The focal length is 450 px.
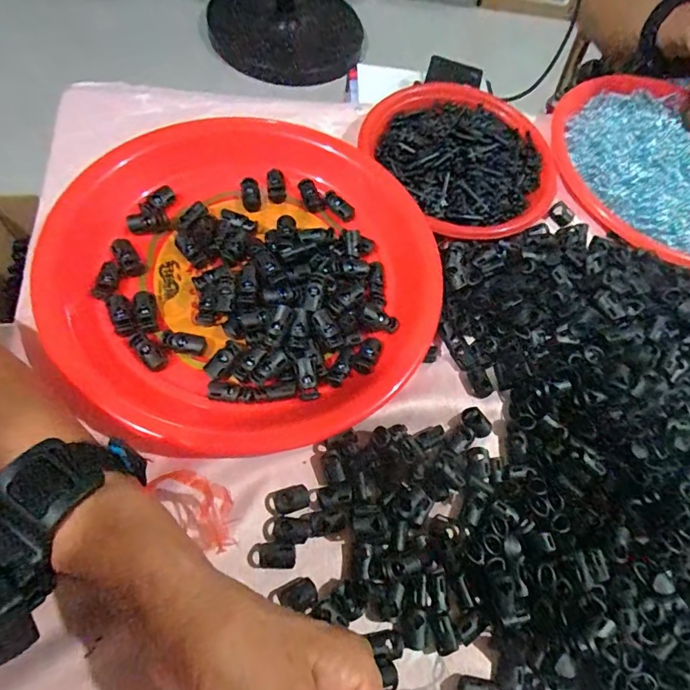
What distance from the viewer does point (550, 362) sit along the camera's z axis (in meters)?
0.30

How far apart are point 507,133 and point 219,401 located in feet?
1.04

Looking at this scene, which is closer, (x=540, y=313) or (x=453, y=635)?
(x=453, y=635)

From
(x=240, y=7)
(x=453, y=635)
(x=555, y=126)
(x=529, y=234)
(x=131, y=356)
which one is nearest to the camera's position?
(x=453, y=635)

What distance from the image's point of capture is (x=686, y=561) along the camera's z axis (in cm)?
24.9

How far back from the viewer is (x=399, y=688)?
229 millimetres

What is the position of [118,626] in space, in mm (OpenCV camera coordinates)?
(-113, 142, 220)

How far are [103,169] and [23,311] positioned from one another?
0.12 meters

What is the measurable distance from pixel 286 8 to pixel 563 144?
44.15 inches

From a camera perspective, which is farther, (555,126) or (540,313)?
(555,126)

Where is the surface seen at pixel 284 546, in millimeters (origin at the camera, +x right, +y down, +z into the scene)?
(-34, 114, 248)

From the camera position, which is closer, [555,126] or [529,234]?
[529,234]

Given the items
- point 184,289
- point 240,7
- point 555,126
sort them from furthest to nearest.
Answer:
point 240,7
point 555,126
point 184,289

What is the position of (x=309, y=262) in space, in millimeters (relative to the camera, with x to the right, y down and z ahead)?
(-24, -56, 318)

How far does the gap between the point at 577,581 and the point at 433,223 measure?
25.4 cm

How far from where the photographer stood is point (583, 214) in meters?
0.38

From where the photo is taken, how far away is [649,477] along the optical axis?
27.1 centimetres

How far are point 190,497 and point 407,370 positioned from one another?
150 millimetres

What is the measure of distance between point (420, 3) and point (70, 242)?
141.0 centimetres

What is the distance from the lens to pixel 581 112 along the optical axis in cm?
43.3

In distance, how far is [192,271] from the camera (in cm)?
32.0

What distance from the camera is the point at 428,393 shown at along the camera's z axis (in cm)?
30.1

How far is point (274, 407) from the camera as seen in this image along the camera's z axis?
0.28 meters
